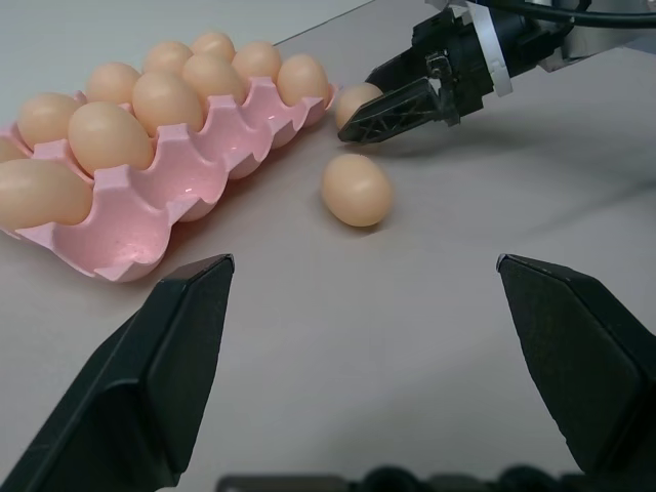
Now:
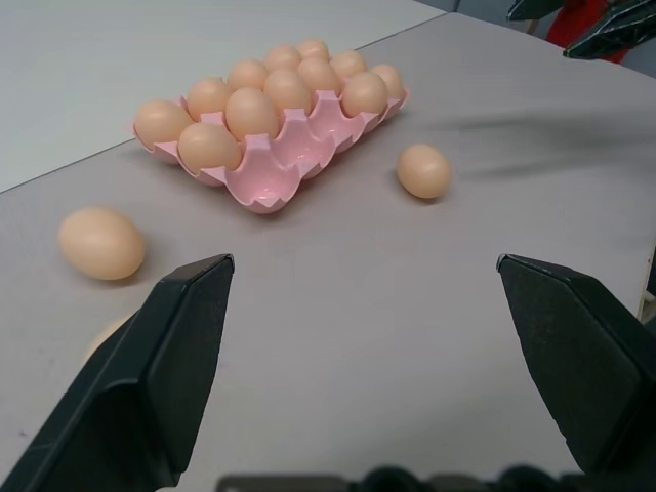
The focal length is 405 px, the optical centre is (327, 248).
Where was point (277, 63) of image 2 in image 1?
[157, 65]
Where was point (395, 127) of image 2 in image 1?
[323, 133]
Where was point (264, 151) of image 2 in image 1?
[122, 190]
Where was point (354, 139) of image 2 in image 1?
[259, 158]
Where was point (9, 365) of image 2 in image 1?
out of view
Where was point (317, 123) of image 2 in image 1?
[210, 141]
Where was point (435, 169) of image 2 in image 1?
[370, 187]
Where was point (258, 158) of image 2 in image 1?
[115, 201]
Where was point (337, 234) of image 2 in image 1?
[237, 298]
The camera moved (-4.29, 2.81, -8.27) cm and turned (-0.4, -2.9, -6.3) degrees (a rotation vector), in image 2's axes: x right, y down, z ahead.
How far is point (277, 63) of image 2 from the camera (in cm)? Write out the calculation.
Same point in image 1: (157, 65)
Lens distortion: small
Corrected for the turn = (157, 65) rotated by (0.4, 2.9, 6.3) degrees = (201, 49)
Parallax in x = 201 - 277 = -76 px
Pixels from centre = 201 - 327 = -126 px
Depth = (focal length × move right - pixels from centre × move ahead) / parallax = (405 × (-4.29) - (-126) × (-8.27)) / (-76) = (-1737.45 - 1042.02) / (-76) = -2779.47 / (-76) = 36.6 cm
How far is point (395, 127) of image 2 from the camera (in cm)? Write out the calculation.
Same point in image 1: (323, 133)
Lens distortion: small
Corrected for the turn = (323, 133) rotated by (0.4, 2.9, 6.3) degrees = (356, 131)
Parallax in x = 356 - 395 = -39 px
Pixels from centre = 356 - 327 = 29 px
Depth = (focal length × move right - pixels from centre × move ahead) / parallax = (405 × (-4.29) - 29 × (-8.27)) / (-39) = (-1737.45 - (-239.83)) / (-39) = -1497.62 / (-39) = 38.4 cm
